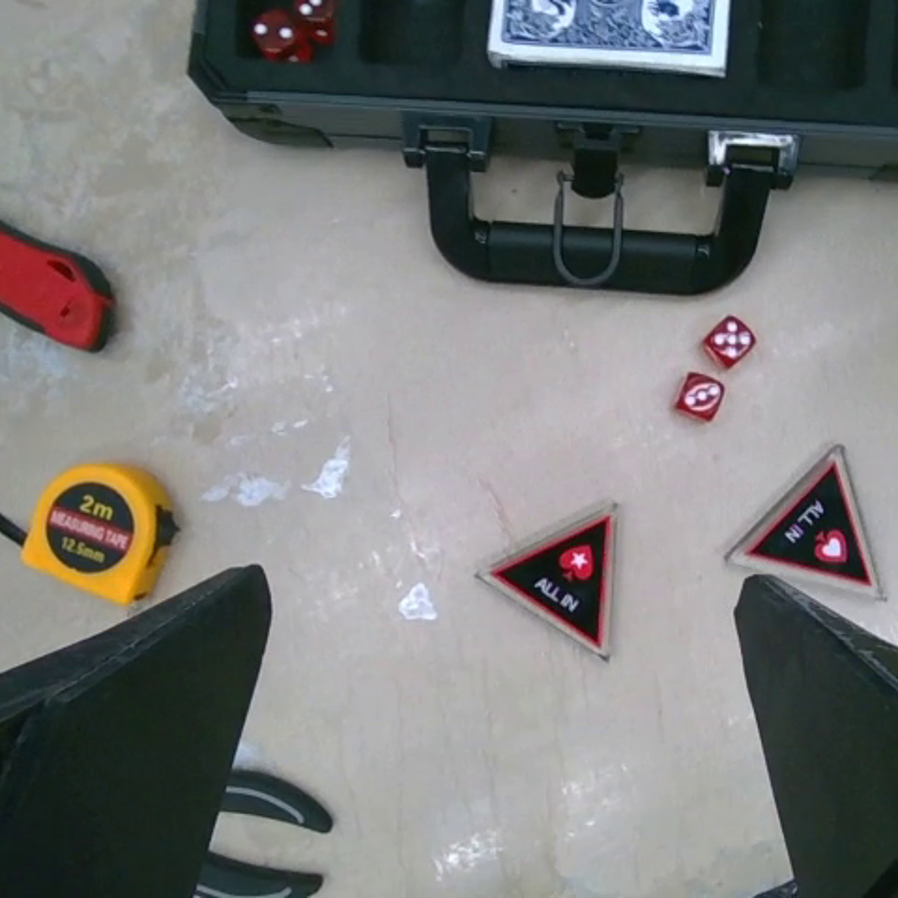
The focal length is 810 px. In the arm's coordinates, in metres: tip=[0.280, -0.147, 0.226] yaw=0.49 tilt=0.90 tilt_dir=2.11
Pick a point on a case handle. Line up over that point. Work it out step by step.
Case handle: at (500, 251)
Spot straight below the gripper: (552, 538)
Error right in the picture ~ -0.022 m
Error up in the picture ~ 0.123 m
Picture right, in the arm's axes = (cos(yaw), sin(yaw)) = (cos(0.49), sin(0.49)) = (0.882, 0.471)
Picture up, in the arm's axes = (-sin(yaw), cos(yaw)) = (-0.471, 0.882)
Move = error right * picture right + error up * picture up = -0.022 * (0.882, 0.471) + 0.123 * (-0.471, 0.882) = (-0.077, 0.098) m
Goal = tip + move = (0.280, -0.147) + (-0.077, 0.098) = (0.203, -0.049) m
Length of the move = sqrt((-0.077)**2 + 0.098**2) = 0.125 m
Lined up before moving (within 0.02 m)? 0.125 >= 0.02, so no
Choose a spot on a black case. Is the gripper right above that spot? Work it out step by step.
Black case: at (876, 88)
Spot straight below the gripper: (552, 538)
Error right in the picture ~ 0.126 m
Error up in the picture ~ 0.175 m
Picture right, in the arm's axes = (cos(yaw), sin(yaw)) = (cos(0.49), sin(0.49)) = (0.882, 0.471)
Picture up, in the arm's axes = (-sin(yaw), cos(yaw)) = (-0.471, 0.882)
Move = error right * picture right + error up * picture up = 0.126 * (0.882, 0.471) + 0.175 * (-0.471, 0.882) = (0.029, 0.214) m
Goal = tip + move = (0.280, -0.147) + (0.029, 0.214) = (0.309, 0.067) m
Length of the move = sqrt(0.029**2 + 0.214**2) = 0.216 m
Lined up (within 0.02 m)? 0.216 >= 0.02, so no
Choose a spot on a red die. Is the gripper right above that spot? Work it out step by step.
Red die: at (732, 337)
Spot straight below the gripper: (552, 538)
Error right in the picture ~ 0.077 m
Error up in the picture ~ 0.086 m
Picture right, in the arm's axes = (cos(yaw), sin(yaw)) = (cos(0.49), sin(0.49)) = (0.882, 0.471)
Picture up, in the arm's axes = (-sin(yaw), cos(yaw)) = (-0.471, 0.882)
Move = error right * picture right + error up * picture up = 0.077 * (0.882, 0.471) + 0.086 * (-0.471, 0.882) = (0.027, 0.112) m
Goal = tip + move = (0.280, -0.147) + (0.027, 0.112) = (0.307, -0.035) m
Length of the move = sqrt(0.027**2 + 0.112**2) = 0.115 m
Lined up (within 0.02 m)? 0.115 >= 0.02, so no
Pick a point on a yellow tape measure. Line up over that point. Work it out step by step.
Yellow tape measure: at (98, 537)
Spot straight below the gripper: (552, 538)
Error right in the picture ~ -0.199 m
Error up in the picture ~ -0.001 m
Picture right, in the arm's axes = (cos(yaw), sin(yaw)) = (cos(0.49), sin(0.49)) = (0.882, 0.471)
Picture up, in the arm's axes = (-sin(yaw), cos(yaw)) = (-0.471, 0.882)
Move = error right * picture right + error up * picture up = -0.199 * (0.882, 0.471) + (-0.001) * (-0.471, 0.882) = (-0.175, -0.095) m
Goal = tip + move = (0.280, -0.147) + (-0.175, -0.095) = (0.105, -0.242) m
Length of the move = sqrt((-0.175)**2 + (-0.095)**2) = 0.199 m
Lined up before moving (within 0.02 m)? 0.199 >= 0.02, so no
